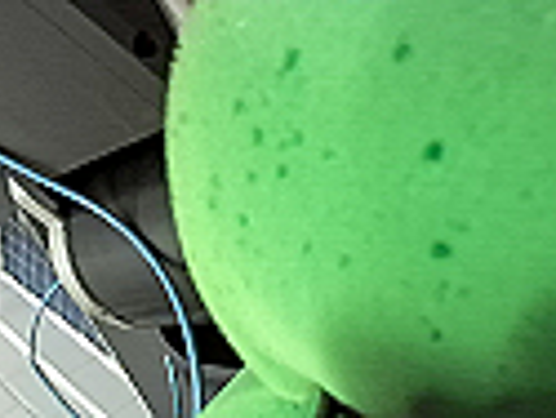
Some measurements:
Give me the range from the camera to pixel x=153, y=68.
It's about 5.4 in away.
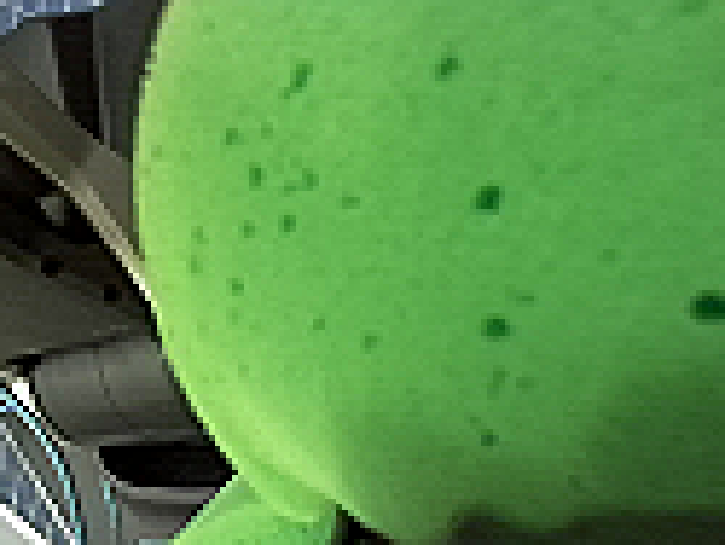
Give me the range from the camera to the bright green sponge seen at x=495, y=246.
It's about 2.1 in away.
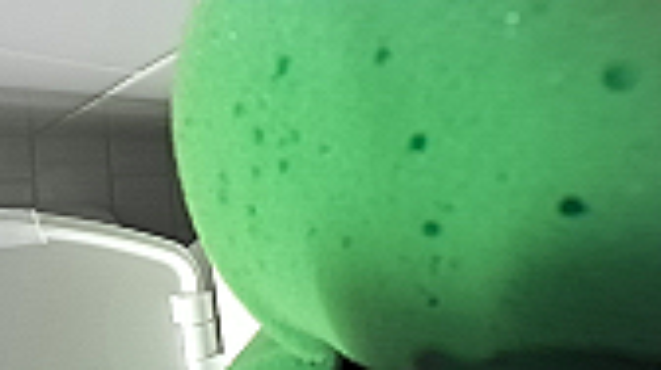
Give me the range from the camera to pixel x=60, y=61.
It's about 10.8 in away.
